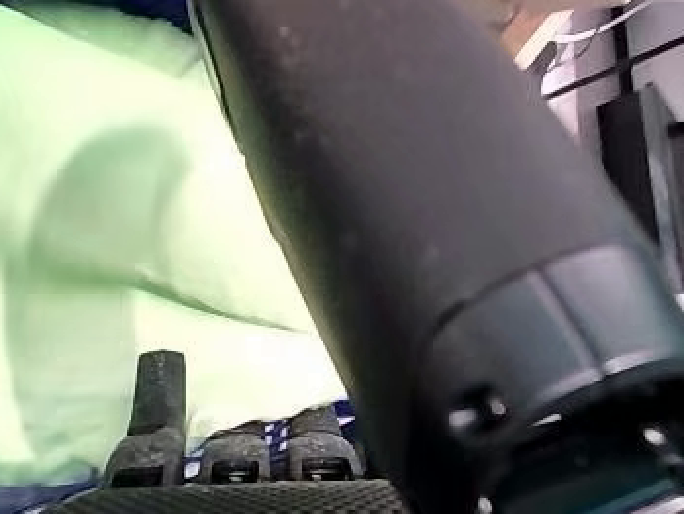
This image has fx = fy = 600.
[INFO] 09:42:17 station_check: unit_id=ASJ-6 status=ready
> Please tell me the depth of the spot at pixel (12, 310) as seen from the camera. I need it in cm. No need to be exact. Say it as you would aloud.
seventeen centimetres
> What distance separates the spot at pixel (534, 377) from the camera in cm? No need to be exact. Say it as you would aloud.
five centimetres
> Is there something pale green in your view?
Yes, there is.
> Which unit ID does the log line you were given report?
The log line reports the unit ID ASJ-6.
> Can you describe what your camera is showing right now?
A large dark robot part crosses the view, with black gripper fingers at the bottom edge and crumpled, bright pale green material behind them.
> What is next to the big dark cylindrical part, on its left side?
Pale green, crumpled material.
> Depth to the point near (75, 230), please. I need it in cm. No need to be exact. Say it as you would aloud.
seventeen centimetres
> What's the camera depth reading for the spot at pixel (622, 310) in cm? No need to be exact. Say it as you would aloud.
five centimetres
